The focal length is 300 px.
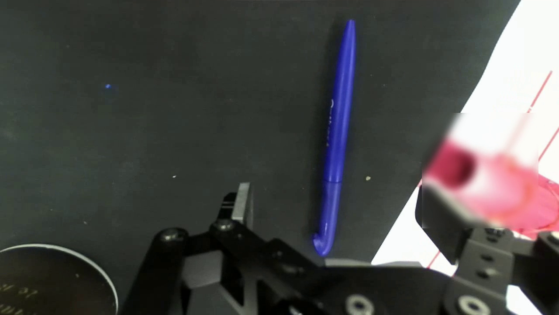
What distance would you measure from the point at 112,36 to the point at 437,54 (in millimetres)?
176

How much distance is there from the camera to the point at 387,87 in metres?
0.174

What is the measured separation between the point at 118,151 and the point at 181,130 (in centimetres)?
3.7

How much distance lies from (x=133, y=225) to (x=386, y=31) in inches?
7.30

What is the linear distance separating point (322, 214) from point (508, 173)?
0.116m

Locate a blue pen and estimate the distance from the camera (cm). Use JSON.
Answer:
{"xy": [334, 131], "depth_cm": 17.0}

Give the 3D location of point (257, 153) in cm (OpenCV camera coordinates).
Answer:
(-1.1, -0.2, 17.7)

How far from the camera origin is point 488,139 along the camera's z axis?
0.646ft

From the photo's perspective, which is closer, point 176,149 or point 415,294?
point 415,294

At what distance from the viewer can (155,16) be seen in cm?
14.9

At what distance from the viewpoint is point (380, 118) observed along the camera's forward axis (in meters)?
0.180

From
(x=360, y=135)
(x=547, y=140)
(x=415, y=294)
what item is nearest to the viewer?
(x=415, y=294)

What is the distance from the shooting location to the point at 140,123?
164mm

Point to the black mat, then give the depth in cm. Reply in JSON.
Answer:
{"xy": [140, 105], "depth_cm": 16.1}

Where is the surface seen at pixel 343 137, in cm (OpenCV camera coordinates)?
(3.9, -1.1, 17.1)

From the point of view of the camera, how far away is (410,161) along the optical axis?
191 mm

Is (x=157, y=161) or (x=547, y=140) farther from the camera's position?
(x=547, y=140)

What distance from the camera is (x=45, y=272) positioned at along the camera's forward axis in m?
0.162

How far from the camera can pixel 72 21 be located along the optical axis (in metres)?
0.146
